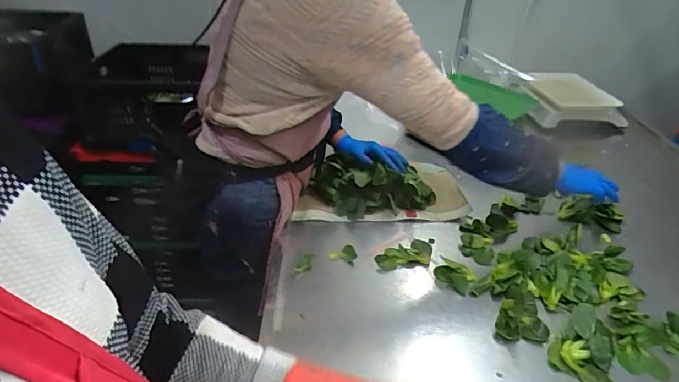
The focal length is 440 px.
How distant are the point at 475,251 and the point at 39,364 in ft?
2.544

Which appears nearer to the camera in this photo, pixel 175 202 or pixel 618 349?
pixel 618 349

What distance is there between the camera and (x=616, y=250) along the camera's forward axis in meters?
0.844

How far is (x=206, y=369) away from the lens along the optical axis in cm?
37.7

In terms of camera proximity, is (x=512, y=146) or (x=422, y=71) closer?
(x=422, y=71)

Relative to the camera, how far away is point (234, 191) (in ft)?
2.653

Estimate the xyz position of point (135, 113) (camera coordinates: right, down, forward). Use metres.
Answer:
(-0.564, -0.215, 1.201)

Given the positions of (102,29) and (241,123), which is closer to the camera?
(241,123)

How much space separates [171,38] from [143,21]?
0.116 metres

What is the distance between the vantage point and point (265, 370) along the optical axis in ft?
1.257

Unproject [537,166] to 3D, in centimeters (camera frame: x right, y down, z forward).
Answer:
(34.6, -4.3, 76.2)

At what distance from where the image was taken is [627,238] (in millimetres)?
941

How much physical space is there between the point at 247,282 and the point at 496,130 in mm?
551

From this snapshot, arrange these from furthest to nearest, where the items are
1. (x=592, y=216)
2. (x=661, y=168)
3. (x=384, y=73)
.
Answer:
(x=661, y=168) > (x=592, y=216) > (x=384, y=73)

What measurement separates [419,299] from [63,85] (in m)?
1.172

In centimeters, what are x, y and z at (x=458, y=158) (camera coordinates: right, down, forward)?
(20.2, -5.6, 74.0)

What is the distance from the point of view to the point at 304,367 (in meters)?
0.388

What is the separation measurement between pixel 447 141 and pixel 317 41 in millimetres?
257

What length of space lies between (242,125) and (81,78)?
33.03 inches

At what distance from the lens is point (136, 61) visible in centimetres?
133.3

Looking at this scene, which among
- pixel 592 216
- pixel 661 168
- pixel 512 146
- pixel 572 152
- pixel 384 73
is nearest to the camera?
pixel 384 73

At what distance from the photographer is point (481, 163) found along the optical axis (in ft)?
2.403

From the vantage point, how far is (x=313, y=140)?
77.4cm
